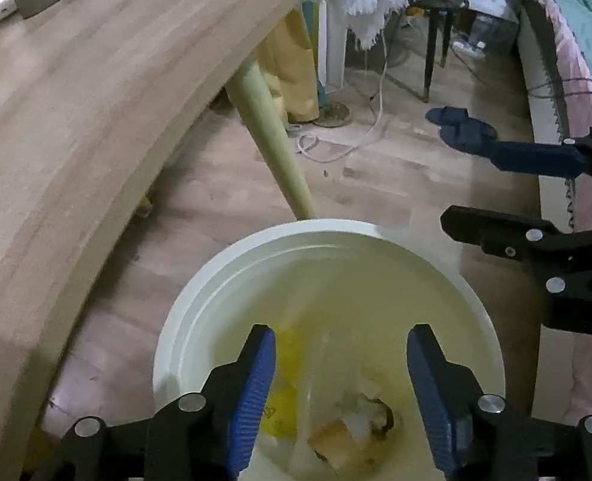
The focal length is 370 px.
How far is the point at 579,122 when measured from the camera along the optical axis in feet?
2.079

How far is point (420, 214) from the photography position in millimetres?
951

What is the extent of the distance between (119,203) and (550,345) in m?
0.745

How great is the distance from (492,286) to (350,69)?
3.246 ft

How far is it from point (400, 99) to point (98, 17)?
1185mm

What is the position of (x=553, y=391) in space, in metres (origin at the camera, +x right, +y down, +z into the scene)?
(0.449, 0.276, 0.497)

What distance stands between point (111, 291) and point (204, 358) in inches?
29.84

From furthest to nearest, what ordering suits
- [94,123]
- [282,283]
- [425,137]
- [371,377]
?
[425,137]
[371,377]
[282,283]
[94,123]

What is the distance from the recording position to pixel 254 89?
0.385 m

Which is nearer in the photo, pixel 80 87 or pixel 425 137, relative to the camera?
pixel 80 87

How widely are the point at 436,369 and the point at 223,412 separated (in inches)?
2.12

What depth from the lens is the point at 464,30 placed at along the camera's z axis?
1.485m

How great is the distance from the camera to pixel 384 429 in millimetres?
322

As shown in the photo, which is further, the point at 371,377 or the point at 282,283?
the point at 371,377

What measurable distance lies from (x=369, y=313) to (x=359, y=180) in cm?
74.3

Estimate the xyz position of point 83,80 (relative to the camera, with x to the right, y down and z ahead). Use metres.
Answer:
(-0.122, -0.088, 0.168)

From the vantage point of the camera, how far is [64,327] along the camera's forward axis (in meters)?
0.106

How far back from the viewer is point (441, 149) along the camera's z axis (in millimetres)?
1087

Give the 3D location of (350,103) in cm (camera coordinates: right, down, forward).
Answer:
(18.2, -48.0, 121.8)

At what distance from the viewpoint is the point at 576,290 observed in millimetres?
94

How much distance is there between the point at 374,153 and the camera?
3.548 feet

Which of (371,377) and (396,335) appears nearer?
(396,335)

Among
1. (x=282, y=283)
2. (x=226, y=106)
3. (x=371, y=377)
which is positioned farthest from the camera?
(x=226, y=106)
